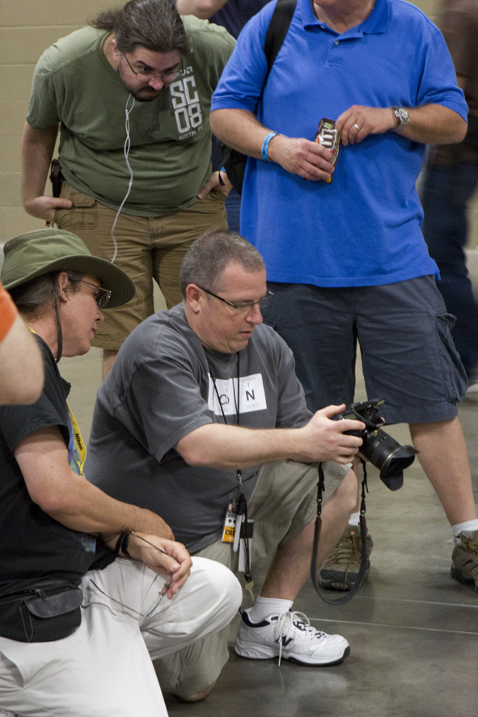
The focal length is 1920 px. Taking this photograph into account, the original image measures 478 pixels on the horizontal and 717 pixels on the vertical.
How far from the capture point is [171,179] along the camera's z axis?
20.9 feet

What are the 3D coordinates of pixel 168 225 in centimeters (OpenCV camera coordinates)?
(-24, -44, 643)

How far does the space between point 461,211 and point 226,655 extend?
11.3ft

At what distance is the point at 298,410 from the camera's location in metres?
4.45

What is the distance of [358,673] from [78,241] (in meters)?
1.15

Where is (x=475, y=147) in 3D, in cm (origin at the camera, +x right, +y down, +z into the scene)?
(85, -76, 689)

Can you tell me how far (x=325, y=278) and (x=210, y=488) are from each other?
33.0 inches

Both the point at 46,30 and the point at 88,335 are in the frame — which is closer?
the point at 88,335

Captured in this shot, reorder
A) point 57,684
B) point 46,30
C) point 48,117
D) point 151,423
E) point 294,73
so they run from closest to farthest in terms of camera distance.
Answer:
point 57,684
point 151,423
point 294,73
point 48,117
point 46,30

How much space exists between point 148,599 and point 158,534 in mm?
144

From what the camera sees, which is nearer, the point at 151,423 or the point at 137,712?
the point at 137,712

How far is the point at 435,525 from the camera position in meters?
5.72

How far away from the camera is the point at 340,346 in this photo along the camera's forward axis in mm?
4919

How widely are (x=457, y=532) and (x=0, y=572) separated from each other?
1.97 metres

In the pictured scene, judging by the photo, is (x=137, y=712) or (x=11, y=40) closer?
(x=137, y=712)

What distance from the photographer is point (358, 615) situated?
15.3 feet

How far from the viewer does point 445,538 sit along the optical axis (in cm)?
553

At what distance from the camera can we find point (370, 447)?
3.91 meters

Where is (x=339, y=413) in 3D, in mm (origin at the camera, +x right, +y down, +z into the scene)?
(204, 112, 3907)

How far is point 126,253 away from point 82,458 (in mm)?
2527

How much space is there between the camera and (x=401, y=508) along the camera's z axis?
19.6 ft

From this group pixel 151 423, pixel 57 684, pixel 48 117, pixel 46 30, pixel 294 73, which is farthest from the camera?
pixel 46 30

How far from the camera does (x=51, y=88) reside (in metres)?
6.01
